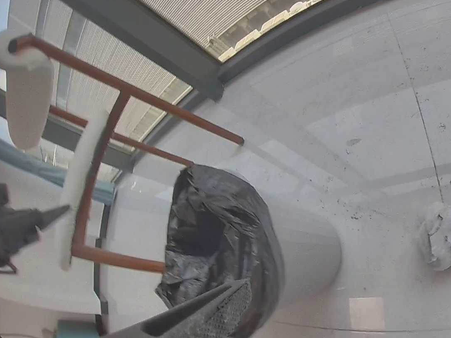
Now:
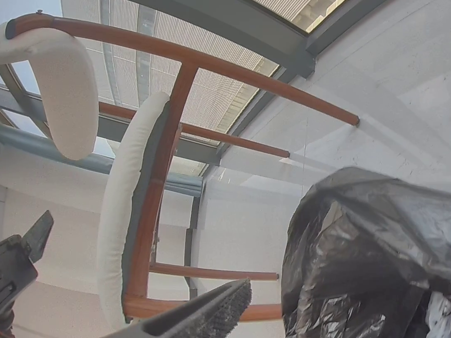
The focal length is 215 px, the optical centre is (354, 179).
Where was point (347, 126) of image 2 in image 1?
[235, 145]
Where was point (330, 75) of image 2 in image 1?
[234, 101]
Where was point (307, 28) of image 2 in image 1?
[221, 57]
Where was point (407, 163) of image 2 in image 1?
[265, 172]
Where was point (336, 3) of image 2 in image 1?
[251, 37]
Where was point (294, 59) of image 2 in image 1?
[206, 84]
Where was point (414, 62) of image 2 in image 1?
[282, 101]
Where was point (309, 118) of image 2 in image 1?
[211, 136]
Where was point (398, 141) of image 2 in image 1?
[262, 156]
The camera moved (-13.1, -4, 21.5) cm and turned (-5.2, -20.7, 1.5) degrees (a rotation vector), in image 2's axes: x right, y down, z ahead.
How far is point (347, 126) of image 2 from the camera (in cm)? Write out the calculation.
In image 1: (235, 145)
Lens distortion: too large to triangulate
Depth by eye ≈ 55.7 cm
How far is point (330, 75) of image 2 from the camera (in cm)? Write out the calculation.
In image 1: (234, 101)
Lens distortion: too large to triangulate
Depth by eye ≈ 67.4 cm
